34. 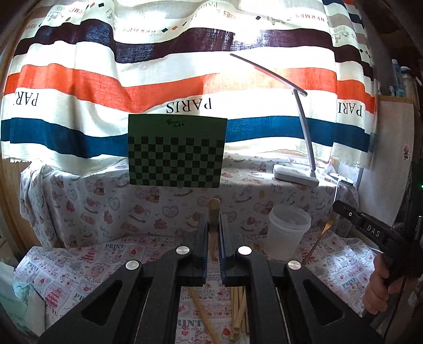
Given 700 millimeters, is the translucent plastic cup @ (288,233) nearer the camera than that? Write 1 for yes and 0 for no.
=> 1
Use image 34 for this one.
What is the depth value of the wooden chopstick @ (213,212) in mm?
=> It's roughly 109 millimeters from the lens.
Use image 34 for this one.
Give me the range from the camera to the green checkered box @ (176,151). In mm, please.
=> Around 276 millimeters.
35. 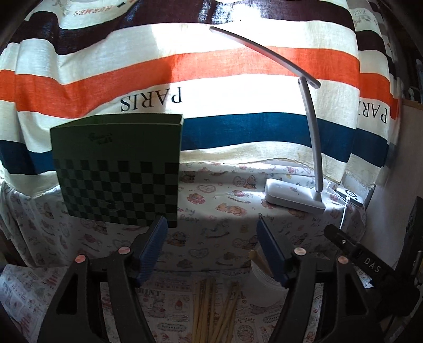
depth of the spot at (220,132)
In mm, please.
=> Around 307 millimeters.
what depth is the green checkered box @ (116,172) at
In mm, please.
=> Depth: 158 millimeters.
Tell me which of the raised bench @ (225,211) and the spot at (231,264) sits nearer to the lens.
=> I'd say the raised bench @ (225,211).
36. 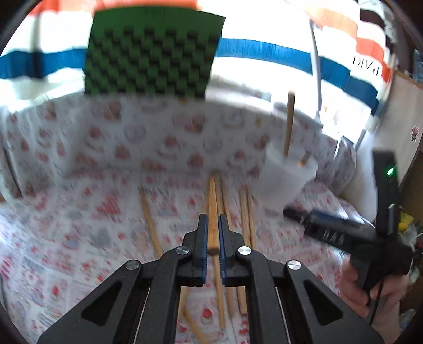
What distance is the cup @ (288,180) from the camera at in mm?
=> It's about 231 millimeters away.
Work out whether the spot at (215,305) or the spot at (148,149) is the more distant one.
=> The spot at (148,149) is the farther one.
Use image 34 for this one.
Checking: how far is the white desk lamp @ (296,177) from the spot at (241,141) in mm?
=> Somewhere around 177 millimeters.
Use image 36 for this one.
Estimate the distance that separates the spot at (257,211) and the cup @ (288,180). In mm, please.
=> Around 77 millimeters.
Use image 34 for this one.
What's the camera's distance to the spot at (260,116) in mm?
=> It's about 411 millimeters away.
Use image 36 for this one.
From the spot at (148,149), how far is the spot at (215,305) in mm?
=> Around 247 millimeters, point to point.
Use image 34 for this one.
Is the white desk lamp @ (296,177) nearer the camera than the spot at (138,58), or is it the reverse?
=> It's the spot at (138,58).
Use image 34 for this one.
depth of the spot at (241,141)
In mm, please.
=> 435 millimeters, roughly.
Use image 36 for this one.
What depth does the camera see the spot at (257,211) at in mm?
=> 269 millimeters or so.
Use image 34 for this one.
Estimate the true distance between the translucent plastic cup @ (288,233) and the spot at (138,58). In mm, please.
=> About 495 millimeters.
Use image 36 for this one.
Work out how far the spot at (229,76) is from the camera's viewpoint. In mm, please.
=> I'd estimate 309 millimeters.
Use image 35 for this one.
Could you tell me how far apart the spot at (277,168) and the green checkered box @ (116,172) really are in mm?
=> Straight line: 332 millimeters.
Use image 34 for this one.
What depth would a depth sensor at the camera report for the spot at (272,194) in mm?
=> I'd estimate 364 millimeters.
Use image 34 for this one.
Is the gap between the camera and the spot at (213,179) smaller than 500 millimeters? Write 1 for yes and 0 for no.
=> 1
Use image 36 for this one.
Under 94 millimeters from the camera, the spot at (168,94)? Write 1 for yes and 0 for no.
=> 0
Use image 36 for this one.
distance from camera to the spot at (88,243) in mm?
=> The camera is 149 millimeters from the spot at (88,243).
